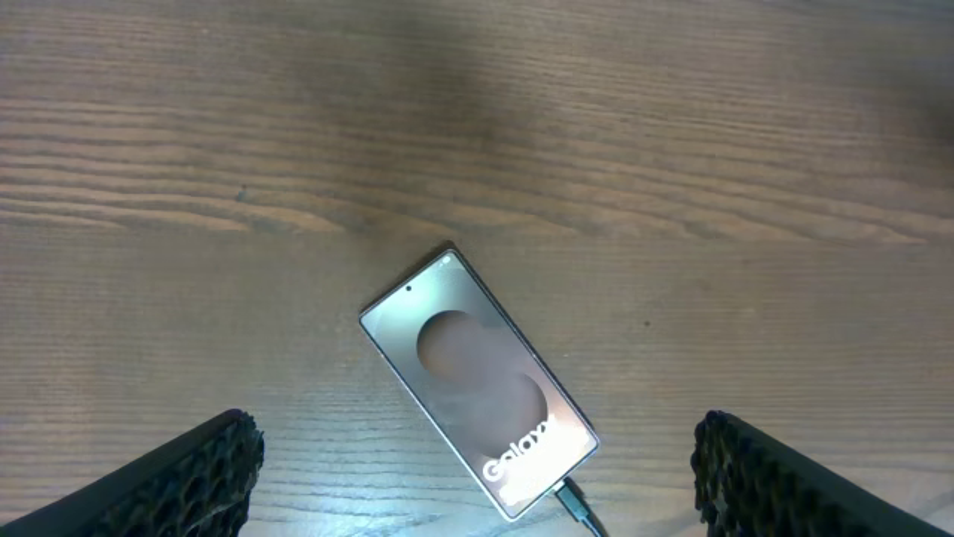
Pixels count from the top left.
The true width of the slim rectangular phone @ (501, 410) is 7.9 centimetres.
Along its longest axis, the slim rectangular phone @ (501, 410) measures 16.3 centimetres.
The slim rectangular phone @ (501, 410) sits 31.0 centimetres from the camera.
